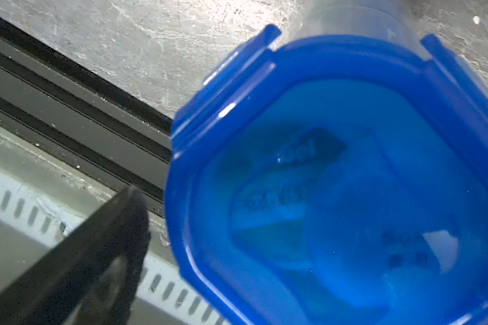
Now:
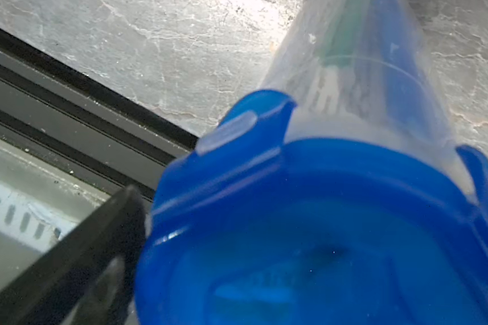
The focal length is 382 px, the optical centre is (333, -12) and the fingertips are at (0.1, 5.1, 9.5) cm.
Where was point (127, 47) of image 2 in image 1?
[133, 46]
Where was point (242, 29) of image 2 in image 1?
[239, 30]
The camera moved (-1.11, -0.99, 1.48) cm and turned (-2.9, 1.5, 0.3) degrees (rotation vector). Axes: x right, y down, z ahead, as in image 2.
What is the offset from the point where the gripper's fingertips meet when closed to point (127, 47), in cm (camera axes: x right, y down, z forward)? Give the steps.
Match in image 1: (133, 46)
Lens distortion: small
Corrected for the turn = (133, 46) rotated by (2.9, -1.5, -0.3) degrees = (122, 28)
Parallax in y = 28 - 47 = -19 px
Pixels from centre = 28 - (-12) = 40 px
Depth = (focal length * move down - pixels from centre * move ahead) / parallax = (382 * (-0.99) - 40 * 1.48) / (-19) = (-378.18 - 59.2) / (-19) = -437.38 / (-19) = 23.0 cm
Right of the camera ≈ -12.4 cm
Down from the camera ≈ 3.3 cm
Offset = (right, down, depth) - fingertips = (-12.4, 3.3, 23.0) - (0.1, 5.1, 9.5) = (-12.5, -1.8, 13.5) cm
Is that point where the fingertips would close? no
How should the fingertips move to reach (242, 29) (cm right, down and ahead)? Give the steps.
Match in image 1: (239, 30)
Lens distortion: small
Corrected for the turn = (239, 30) rotated by (2.9, -1.5, -0.3) degrees = (229, 11)
Parallax in y = 11 - 29 = -18 px
Pixels from centre = 11 - (-12) = 23 px
Depth = (focal length * move down - pixels from centre * move ahead) / parallax = (382 * (-0.99) - 23 * 1.48) / (-18) = (-378.18 - 34.04) / (-18) = -412.22 / (-18) = 22.9 cm
Right of the camera ≈ -5.4 cm
Down from the camera ≈ 2.3 cm
Offset = (right, down, depth) - fingertips = (-5.4, 2.3, 22.9) - (0.1, 5.1, 9.5) = (-5.5, -2.8, 13.4) cm
Is that point where the fingertips would close? no
